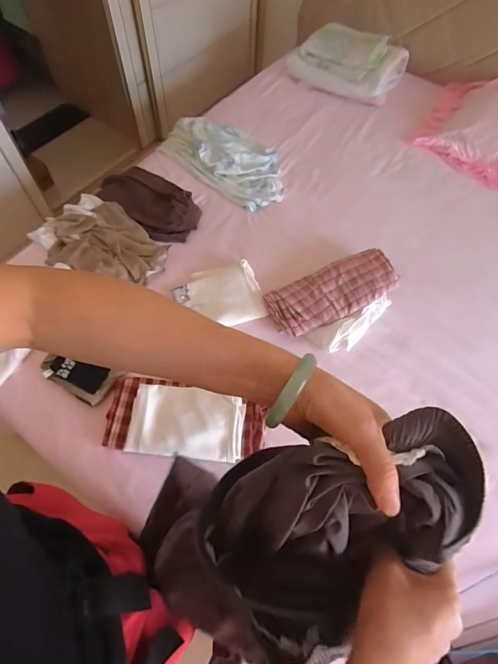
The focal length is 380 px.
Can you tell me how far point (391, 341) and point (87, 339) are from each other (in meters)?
0.865

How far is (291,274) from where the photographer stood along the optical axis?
43.40 inches

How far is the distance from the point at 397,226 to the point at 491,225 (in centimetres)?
31.0

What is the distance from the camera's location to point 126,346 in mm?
291

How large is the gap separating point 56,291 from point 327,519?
0.262 meters

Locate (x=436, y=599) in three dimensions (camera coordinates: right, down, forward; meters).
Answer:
(0.141, 0.201, 0.288)

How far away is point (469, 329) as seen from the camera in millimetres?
1047

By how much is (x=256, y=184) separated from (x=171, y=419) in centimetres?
80.2

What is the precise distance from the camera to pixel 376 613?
0.284 meters

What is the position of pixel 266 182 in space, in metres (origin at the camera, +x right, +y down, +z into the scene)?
(0.056, -0.492, 1.259)

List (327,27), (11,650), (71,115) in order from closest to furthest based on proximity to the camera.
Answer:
(11,650) < (327,27) < (71,115)

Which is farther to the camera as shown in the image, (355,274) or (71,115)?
(71,115)

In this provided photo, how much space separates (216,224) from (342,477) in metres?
1.040

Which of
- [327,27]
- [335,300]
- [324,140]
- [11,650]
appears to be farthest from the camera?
[327,27]

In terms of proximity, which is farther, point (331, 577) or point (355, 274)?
point (355, 274)

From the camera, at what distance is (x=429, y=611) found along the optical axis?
0.283m

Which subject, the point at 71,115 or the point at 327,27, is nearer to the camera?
the point at 327,27

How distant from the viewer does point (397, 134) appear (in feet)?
4.713

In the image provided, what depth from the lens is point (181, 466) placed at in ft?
2.070

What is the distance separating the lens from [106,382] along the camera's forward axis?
908 millimetres

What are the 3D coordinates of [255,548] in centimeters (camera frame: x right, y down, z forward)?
(0.6, 19.6, 34.8)

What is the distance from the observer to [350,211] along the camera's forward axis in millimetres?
1203

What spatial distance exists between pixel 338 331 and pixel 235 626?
723 mm
